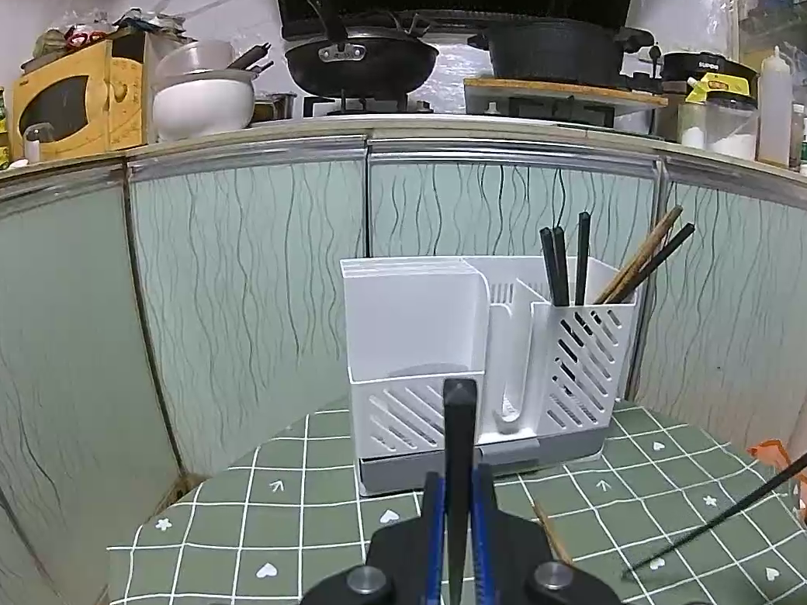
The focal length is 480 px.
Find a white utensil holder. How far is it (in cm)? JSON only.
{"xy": [424, 322], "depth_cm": 36.2}
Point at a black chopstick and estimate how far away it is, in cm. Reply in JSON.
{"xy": [559, 234], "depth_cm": 29.7}
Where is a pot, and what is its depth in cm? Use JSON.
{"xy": [360, 63], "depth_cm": 74.4}
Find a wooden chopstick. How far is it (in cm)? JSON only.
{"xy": [657, 234], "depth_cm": 34.8}
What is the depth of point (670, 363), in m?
0.77
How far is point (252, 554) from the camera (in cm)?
32.1
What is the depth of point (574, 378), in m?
0.40
